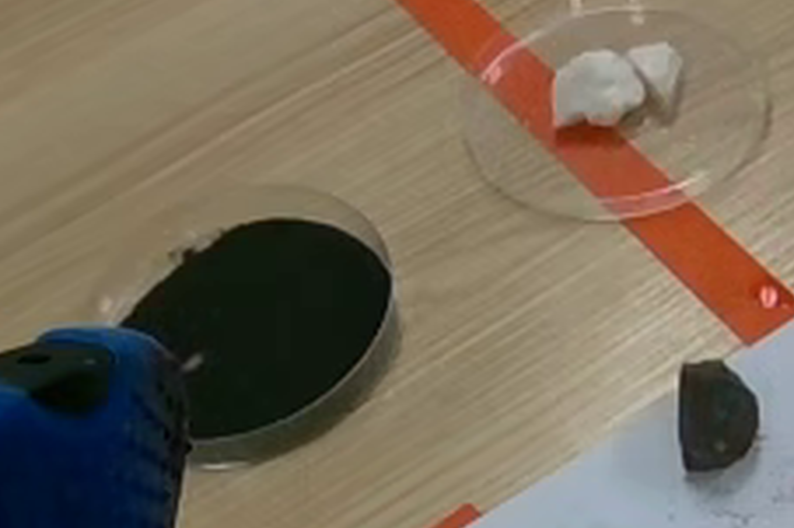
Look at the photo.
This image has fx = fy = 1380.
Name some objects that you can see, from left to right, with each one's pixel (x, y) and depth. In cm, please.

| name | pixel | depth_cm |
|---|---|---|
| petri dish | [278, 309] | 38.2 |
| white rock | [603, 89] | 40.4 |
| white rock | [659, 64] | 40.8 |
| dark rock | [718, 414] | 32.6 |

